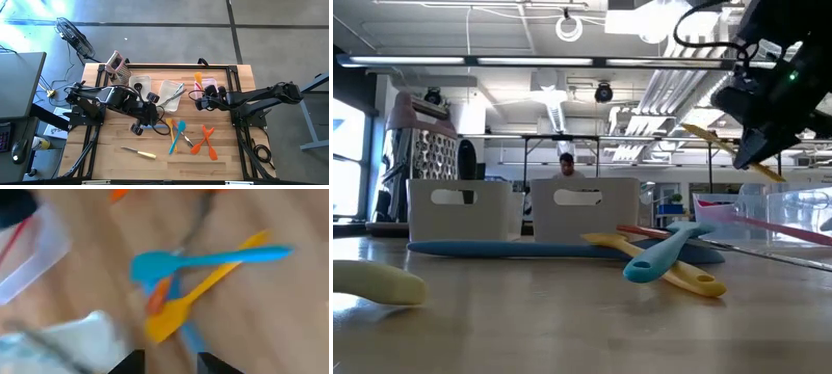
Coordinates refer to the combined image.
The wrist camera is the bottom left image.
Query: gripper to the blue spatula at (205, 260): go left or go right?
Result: Right, judging by the image.
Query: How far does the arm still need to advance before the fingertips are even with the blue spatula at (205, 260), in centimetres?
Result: 28.5 centimetres or so.
